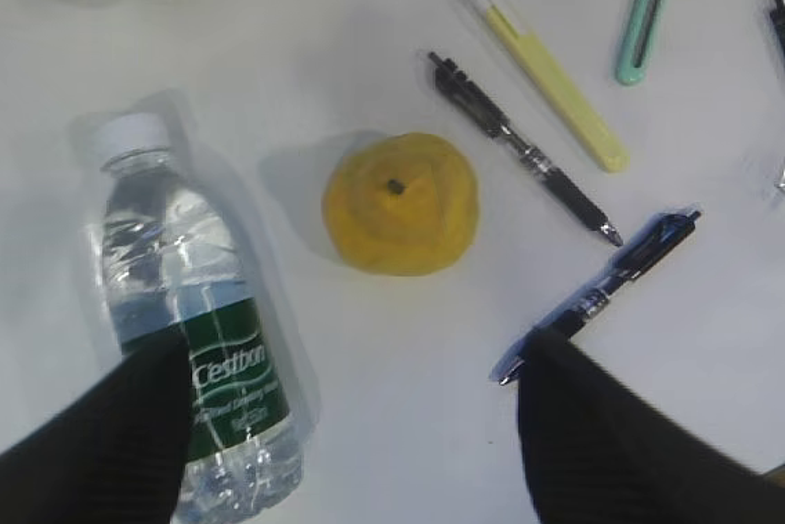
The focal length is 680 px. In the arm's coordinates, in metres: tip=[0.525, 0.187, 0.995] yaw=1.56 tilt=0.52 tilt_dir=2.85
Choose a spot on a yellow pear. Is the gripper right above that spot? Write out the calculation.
Yellow pear: at (400, 202)
Where the gripper would land: (278, 321)
Error right in the picture: about 0.041 m
Error up in the picture: about 0.049 m
Picture right, in the arm's axes = (cos(yaw), sin(yaw)) = (cos(1.56), sin(1.56)) = (0.011, 1.000)
Picture up, in the arm's axes = (-sin(yaw), cos(yaw)) = (-1.000, 0.011)
Move = error right * picture right + error up * picture up = 0.041 * (0.011, 1.000) + 0.049 * (-1.000, 0.011) = (-0.049, 0.042) m
New position = tip + move = (0.525, 0.187) + (-0.049, 0.042) = (0.476, 0.229) m
Length of the move = sqrt((-0.049)^2 + 0.042^2) = 0.065 m
Lined up (within 0.02 m)? 0.065 >= 0.02, so no
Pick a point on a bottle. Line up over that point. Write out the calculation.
Bottle: at (169, 257)
Where the gripper would land: (278, 321)
Error right in the picture: about -0.049 m
Error up in the picture: about 0.028 m
Picture right, in the arm's axes = (cos(yaw), sin(yaw)) = (cos(1.56), sin(1.56)) = (0.011, 1.000)
Picture up, in the arm's axes = (-sin(yaw), cos(yaw)) = (-1.000, 0.011)
Move = error right * picture right + error up * picture up = -0.049 * (0.011, 1.000) + 0.028 * (-1.000, 0.011) = (-0.029, -0.049) m
New position = tip + move = (0.525, 0.187) + (-0.029, -0.049) = (0.496, 0.138) m
Length of the move = sqrt((-0.029)^2 + (-0.049)^2) = 0.057 m
Lined up to begin with (within 0.02 m)? 0.057 >= 0.02, so no
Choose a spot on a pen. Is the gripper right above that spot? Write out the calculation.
Pen: at (455, 85)
Where the gripper would land: (278, 321)
Error right in the picture: about 0.091 m
Error up in the picture: about 0.124 m
Picture right, in the arm's axes = (cos(yaw), sin(yaw)) = (cos(1.56), sin(1.56)) = (0.011, 1.000)
Picture up, in the arm's axes = (-sin(yaw), cos(yaw)) = (-1.000, 0.011)
Move = error right * picture right + error up * picture up = 0.091 * (0.011, 1.000) + 0.124 * (-1.000, 0.011) = (-0.123, 0.092) m
New position = tip + move = (0.525, 0.187) + (-0.123, 0.092) = (0.402, 0.279) m
Length of the move = sqrt((-0.123)^2 + 0.092^2) = 0.154 m
Lined up (within 0.02 m)? 0.154 >= 0.02, so no
